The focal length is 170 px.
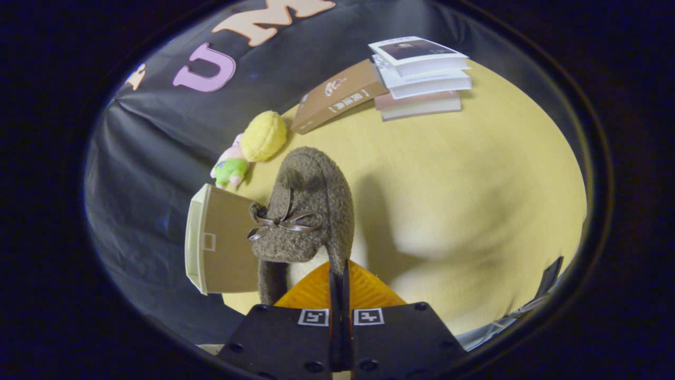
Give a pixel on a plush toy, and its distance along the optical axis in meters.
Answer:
(253, 145), 0.412 meters

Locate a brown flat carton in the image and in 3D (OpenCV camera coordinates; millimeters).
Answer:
[337,95], at (-8, -257, 321)

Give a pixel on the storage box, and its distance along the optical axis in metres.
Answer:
(221, 243), 0.286 metres

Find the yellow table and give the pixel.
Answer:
(474, 184)

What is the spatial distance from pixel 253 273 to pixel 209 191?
0.234m

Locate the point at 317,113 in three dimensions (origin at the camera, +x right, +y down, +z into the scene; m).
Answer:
(-0.056, -0.223, 0.357)

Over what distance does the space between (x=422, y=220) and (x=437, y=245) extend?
0.170 feet

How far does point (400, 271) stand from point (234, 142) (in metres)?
0.740

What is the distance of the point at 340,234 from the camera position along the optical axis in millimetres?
133

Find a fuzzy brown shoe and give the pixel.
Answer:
(311, 211)

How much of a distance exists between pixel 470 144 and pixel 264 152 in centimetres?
48.3

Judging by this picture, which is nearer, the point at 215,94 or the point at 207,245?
the point at 207,245

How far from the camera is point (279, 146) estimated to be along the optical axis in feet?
1.483

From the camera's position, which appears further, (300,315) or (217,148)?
(217,148)

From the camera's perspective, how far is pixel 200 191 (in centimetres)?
33.4

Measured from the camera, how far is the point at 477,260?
7.23 inches

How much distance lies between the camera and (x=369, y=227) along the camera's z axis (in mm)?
286

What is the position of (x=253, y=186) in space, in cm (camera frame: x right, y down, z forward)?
(-28.1, -3.9, 50.3)

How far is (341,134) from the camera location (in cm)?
36.1

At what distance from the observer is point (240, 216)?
348 millimetres

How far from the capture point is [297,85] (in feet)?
1.804

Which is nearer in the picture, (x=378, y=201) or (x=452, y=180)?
(x=452, y=180)
